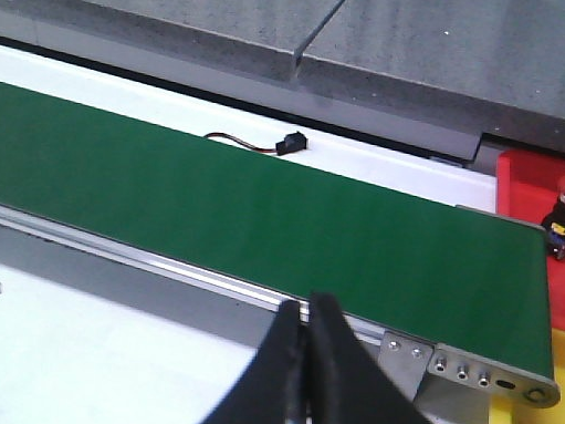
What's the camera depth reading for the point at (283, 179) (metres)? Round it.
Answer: Approximately 0.47m.
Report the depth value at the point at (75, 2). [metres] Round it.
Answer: Close to 0.67m.
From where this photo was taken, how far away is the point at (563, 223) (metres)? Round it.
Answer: Around 0.51m.
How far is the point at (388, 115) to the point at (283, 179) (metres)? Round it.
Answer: The distance is about 0.22m.
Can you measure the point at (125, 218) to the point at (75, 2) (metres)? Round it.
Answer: Around 0.38m, point to point.
